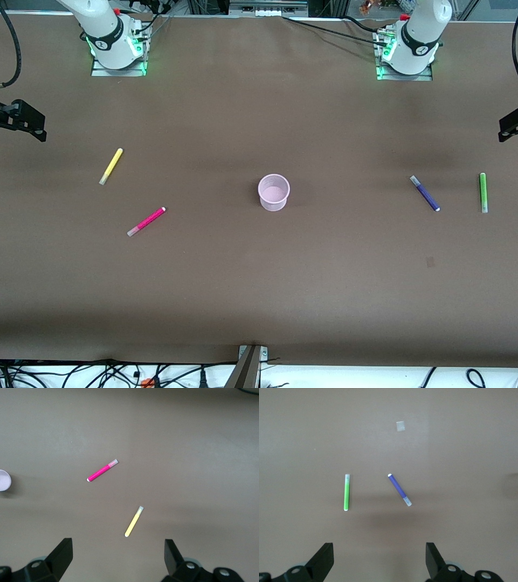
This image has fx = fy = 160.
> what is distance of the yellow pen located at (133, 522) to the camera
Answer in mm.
Approx. 603mm.
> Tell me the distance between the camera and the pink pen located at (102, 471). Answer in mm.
Approx. 579mm.
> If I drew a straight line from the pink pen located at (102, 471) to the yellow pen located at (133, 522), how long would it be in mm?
Approx. 228mm.
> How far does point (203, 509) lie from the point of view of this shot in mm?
Approx. 599mm.
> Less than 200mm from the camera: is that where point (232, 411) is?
No.
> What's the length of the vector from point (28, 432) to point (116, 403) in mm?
Approx. 338mm.
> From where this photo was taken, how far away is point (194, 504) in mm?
Approx. 597mm.
